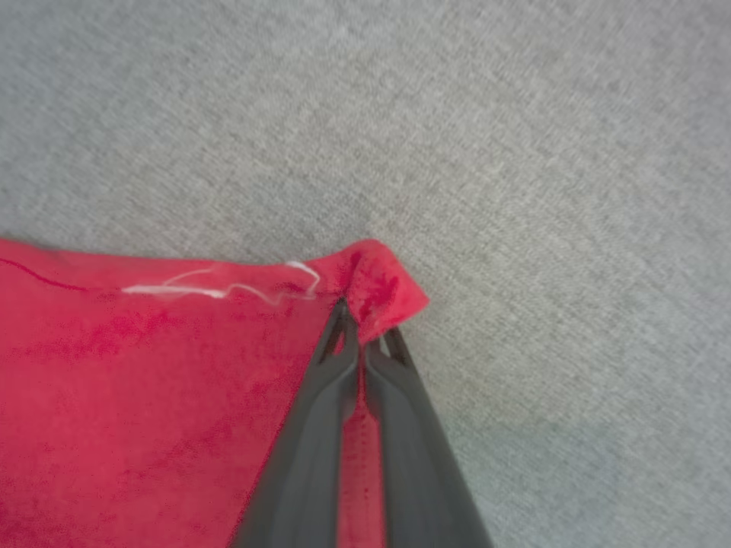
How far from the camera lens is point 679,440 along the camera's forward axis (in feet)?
0.375

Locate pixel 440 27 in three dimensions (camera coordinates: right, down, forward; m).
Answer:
(0.021, -0.068, 0.102)

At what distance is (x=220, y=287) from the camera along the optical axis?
99mm

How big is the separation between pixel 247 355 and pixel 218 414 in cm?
1.9

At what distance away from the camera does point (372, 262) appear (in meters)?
0.096

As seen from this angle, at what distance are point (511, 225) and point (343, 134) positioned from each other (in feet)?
0.175

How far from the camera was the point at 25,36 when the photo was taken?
0.316ft

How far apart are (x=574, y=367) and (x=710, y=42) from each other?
4.12 inches

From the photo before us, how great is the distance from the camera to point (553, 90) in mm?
105

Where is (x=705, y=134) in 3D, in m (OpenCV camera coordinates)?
(0.099, -0.041, 0.109)

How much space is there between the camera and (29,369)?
0.324ft

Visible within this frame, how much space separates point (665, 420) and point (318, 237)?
0.384 feet

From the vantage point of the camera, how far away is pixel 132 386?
0.330ft

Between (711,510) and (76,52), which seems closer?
(76,52)

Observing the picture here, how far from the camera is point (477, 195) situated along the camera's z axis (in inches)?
4.14
